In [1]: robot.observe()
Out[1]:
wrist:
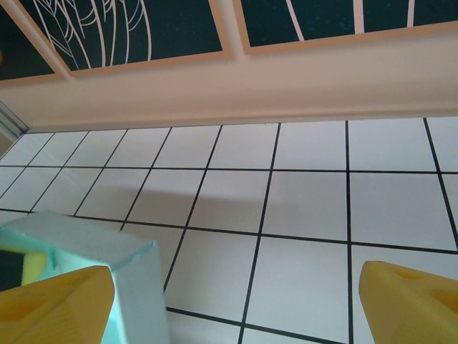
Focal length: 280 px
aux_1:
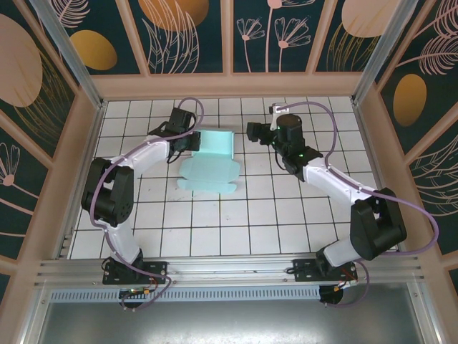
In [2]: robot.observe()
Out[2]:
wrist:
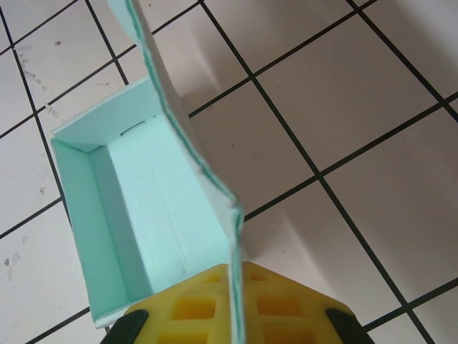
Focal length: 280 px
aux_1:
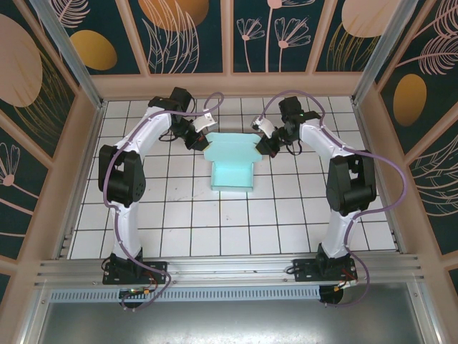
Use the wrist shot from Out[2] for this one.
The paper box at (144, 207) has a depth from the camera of 0.233 m.
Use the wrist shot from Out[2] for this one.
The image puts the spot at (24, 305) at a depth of 0.241 m.
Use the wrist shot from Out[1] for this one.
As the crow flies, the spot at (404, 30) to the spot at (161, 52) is 0.339 m.
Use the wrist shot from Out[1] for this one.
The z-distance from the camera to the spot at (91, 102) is 0.579 m.
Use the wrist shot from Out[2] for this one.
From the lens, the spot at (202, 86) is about 0.247 m away.
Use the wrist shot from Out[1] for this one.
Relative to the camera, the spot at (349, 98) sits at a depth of 0.425 m.
